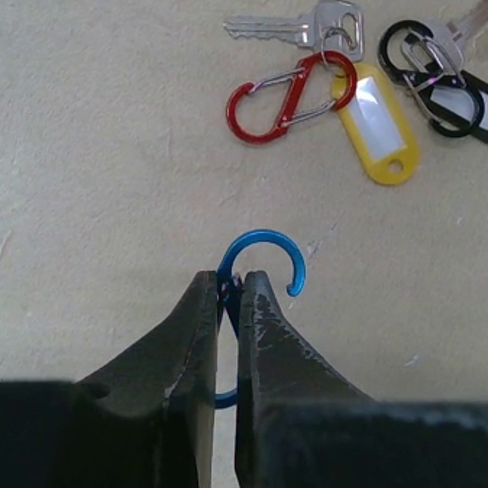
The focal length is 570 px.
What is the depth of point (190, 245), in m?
0.202
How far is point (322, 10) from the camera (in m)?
0.212
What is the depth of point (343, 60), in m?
0.207
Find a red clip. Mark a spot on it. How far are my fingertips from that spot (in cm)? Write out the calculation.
Where the fingertips would meet: at (233, 285), depth ≈ 14.8 cm
Red clip: at (297, 77), depth ≈ 20.5 cm
Forward = object depth - fingertip depth = 20.5 - 14.8 = 5.7 cm
Right of the fingertips ≈ 2.0 cm
Down from the fingertips ≈ -6.6 cm
Straight-line distance = sqrt(forward^2 + right^2 + down^2) = sqrt(5.7^2 + 2.0^2 + (-6.6)^2) = 8.9 cm
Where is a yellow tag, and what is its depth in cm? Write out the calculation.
Location: (378, 128)
Edge pixels: (358, 85), (403, 182)
Apparent span = sqrt((403 - 358)^2 + (182 - 85)^2) = 107 px
Real span ≈ 4.1 cm
Depth = focal length * real span / apparent span = 570 * 4.1 / 107 = 21.8 cm
